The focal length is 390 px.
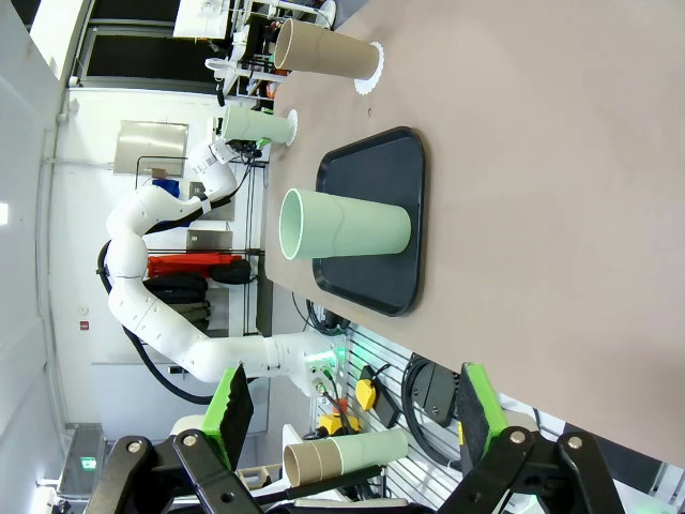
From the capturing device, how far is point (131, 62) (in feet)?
11.780

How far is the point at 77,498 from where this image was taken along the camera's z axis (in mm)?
2697

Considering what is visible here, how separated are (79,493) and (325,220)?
4404mm

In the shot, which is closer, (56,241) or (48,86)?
(48,86)

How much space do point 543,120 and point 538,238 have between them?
11.4 cm

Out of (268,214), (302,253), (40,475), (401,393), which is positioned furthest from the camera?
(40,475)

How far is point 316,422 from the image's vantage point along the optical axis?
3.769 feet

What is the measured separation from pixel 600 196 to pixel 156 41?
4977 millimetres

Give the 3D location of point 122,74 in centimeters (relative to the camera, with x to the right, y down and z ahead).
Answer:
(-258.0, -225.1, 356.6)

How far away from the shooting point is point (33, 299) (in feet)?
9.795

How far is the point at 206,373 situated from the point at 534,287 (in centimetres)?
76.1

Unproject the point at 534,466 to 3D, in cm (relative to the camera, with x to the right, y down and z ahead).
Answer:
(5.4, 5.6, 9.0)

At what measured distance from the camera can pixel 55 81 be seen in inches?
110.89

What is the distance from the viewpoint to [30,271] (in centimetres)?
291.0

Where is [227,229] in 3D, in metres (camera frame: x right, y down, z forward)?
(-1.322, -0.437, 4.207)

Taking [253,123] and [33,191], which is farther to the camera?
[33,191]

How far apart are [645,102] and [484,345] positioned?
0.291 m

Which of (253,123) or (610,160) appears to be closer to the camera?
(610,160)

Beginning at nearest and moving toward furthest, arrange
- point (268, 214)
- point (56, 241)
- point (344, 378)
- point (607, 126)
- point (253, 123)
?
point (607, 126) → point (253, 123) → point (344, 378) → point (268, 214) → point (56, 241)

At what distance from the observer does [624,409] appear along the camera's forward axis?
242 millimetres

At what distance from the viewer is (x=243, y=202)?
4.248 metres

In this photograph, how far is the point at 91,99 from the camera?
3389 mm

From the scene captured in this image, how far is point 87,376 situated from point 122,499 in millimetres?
4791
